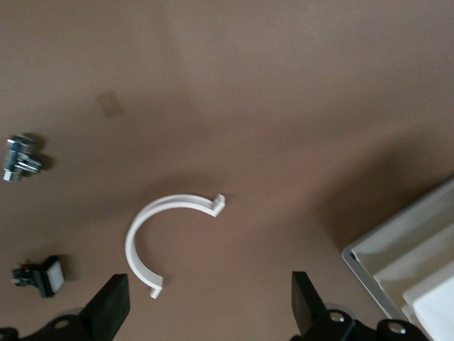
What forward advance puts the fingertips level with the white clip seen at 132,245?
Answer: It's 0.231m.
L/R offset to the white clip seen at 132,245 from the tips?
Answer: Roughly 0.132m left.
